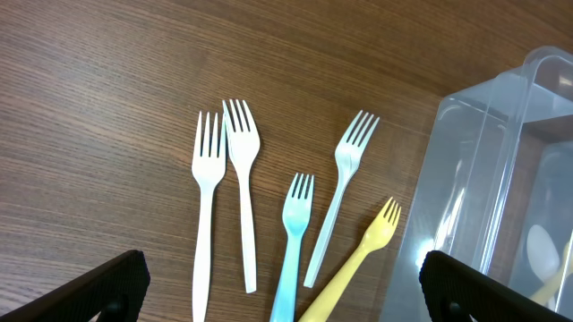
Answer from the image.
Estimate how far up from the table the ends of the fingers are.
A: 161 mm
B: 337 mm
A

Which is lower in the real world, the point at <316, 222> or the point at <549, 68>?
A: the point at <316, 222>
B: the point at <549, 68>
A

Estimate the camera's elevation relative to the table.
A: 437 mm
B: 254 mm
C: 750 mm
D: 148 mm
B

